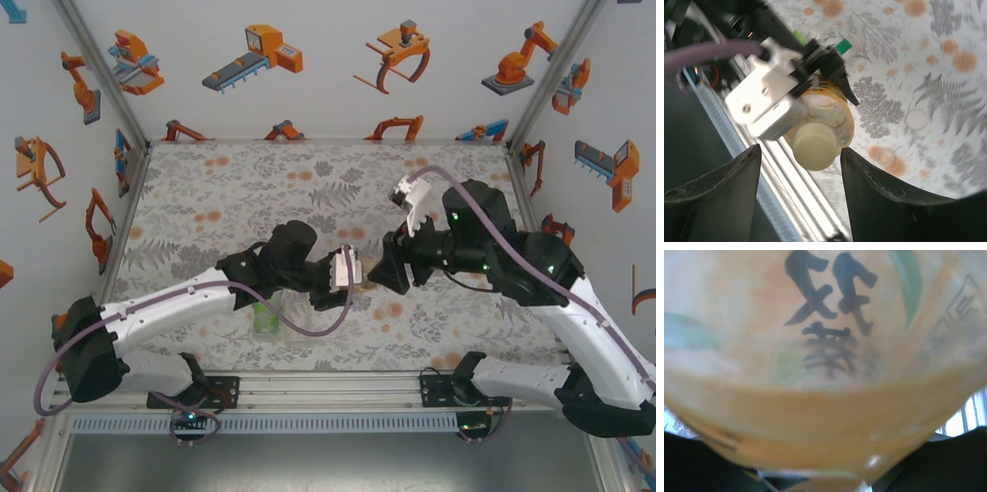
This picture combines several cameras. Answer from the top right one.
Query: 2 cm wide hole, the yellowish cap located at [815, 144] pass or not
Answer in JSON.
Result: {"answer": false}
